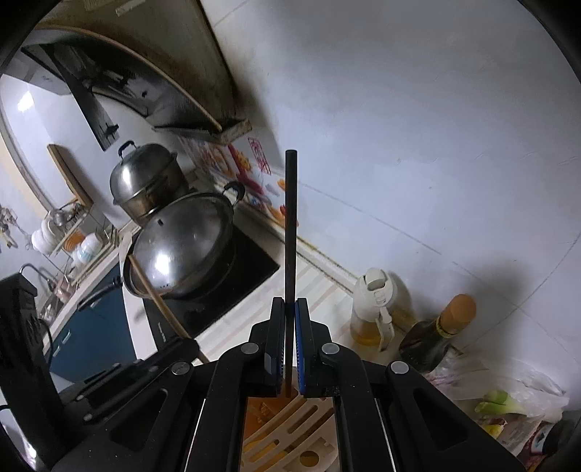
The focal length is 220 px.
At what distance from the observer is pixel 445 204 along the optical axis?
0.173 metres

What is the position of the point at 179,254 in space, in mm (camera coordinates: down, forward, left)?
(17, 463, 250)

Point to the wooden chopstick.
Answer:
[159,301]

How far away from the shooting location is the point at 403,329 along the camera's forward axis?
37.3 centimetres

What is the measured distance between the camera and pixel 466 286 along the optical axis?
0.204 m

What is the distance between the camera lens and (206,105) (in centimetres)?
26.3

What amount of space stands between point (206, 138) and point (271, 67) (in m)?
0.144

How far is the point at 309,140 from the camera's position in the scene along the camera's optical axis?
10.58 inches

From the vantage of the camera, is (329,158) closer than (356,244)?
Yes

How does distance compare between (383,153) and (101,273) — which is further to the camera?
(101,273)

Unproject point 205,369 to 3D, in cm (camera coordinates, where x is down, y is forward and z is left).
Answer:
(4.2, 6.5, 3.0)

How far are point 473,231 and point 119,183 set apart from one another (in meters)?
0.915

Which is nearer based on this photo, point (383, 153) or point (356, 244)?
point (383, 153)

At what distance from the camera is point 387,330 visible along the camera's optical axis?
10.49 inches

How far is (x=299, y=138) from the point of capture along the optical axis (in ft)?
0.918

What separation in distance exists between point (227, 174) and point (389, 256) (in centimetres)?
55.4

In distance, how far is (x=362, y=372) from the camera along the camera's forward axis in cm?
6.1

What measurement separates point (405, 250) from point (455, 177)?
136mm

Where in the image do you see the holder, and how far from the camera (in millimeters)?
[290,435], 163 millimeters
